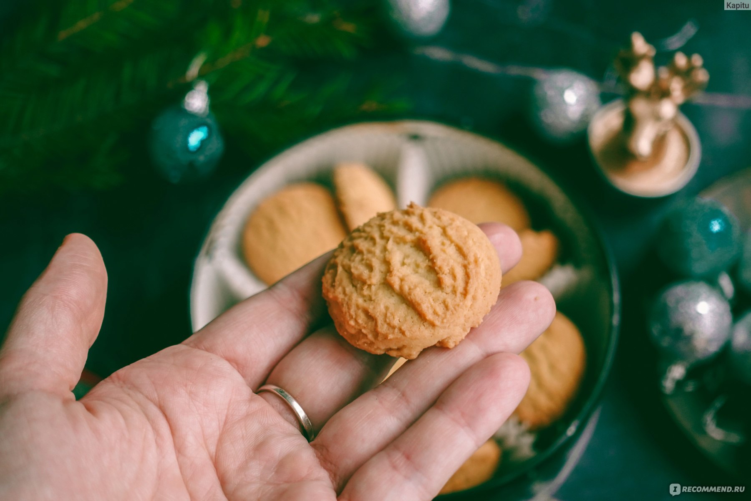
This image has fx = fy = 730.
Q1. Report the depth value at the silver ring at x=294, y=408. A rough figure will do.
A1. 8 in.

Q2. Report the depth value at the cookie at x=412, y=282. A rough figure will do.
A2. 8 in.

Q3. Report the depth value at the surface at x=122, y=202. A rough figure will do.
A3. 11 in.

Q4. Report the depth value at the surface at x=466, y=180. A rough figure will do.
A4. 11 in.

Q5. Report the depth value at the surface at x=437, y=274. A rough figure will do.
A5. 8 in.

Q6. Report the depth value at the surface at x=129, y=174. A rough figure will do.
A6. 11 in.

